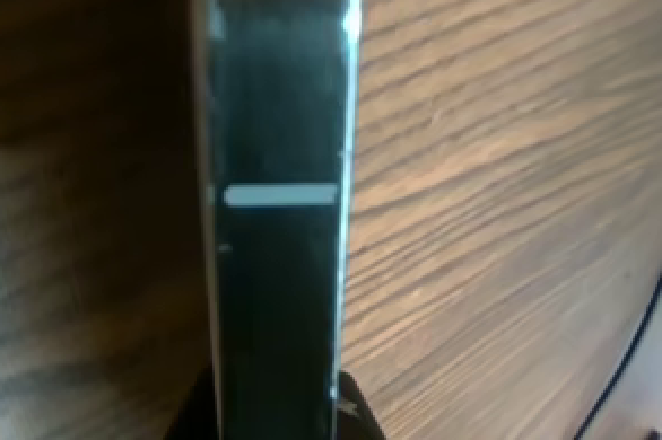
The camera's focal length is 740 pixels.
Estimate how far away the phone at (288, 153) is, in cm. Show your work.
Actual size ≈ 1.0 cm
Endpoints: (199, 153), (351, 153)
Size in the image = 351 − 199 = 152 px
Depth = focal length × actual size ÷ size in the image = 740 × 1.0 ÷ 152 = 4.9 cm
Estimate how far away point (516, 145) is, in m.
0.217
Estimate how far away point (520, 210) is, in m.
0.238
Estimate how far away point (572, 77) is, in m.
0.228
